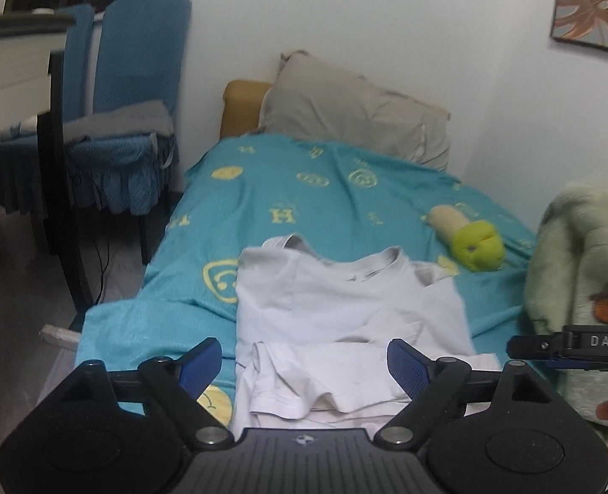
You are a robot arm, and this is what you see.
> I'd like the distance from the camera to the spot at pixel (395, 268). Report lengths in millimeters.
443
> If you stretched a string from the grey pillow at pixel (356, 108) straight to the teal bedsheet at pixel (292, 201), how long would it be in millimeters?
553
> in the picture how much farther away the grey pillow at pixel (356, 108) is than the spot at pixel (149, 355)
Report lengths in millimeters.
707
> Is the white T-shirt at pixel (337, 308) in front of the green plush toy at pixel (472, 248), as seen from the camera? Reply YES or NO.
YES
